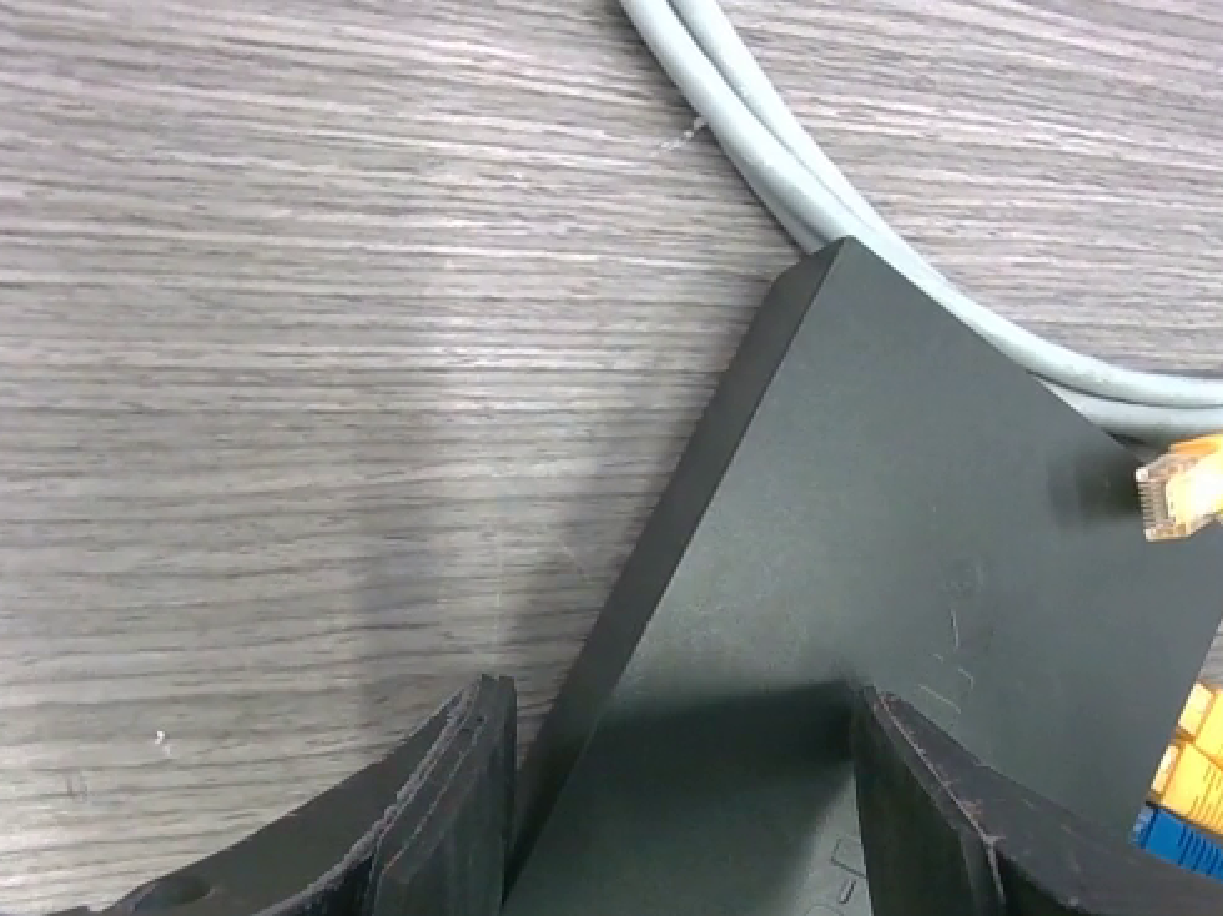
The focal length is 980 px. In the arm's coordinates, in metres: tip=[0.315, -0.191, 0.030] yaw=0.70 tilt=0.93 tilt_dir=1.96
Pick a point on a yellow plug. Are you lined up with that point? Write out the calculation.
Yellow plug: at (1191, 487)
Going straight down, the gripper lands at: (696, 719)
Gap right in the picture ≈ 0.081 m
Gap up in the picture ≈ 0.036 m
Picture right, in the arm's axes = (cos(yaw), sin(yaw)) = (cos(0.70), sin(0.70)) = (0.765, 0.644)
Picture up, in the arm's axes = (-sin(yaw), cos(yaw)) = (-0.644, 0.765)
Move = gap right × picture right + gap up × picture up = 0.081 × (0.765, 0.644) + 0.036 × (-0.644, 0.765) = (0.039, 0.080) m
New position = tip + move = (0.315, -0.191) + (0.039, 0.080) = (0.354, -0.111) m
Distance to move = √(0.039² + 0.080²) = 0.089 m
Lined up (within 0.02 m)? 0.089 ≥ 0.02, so no
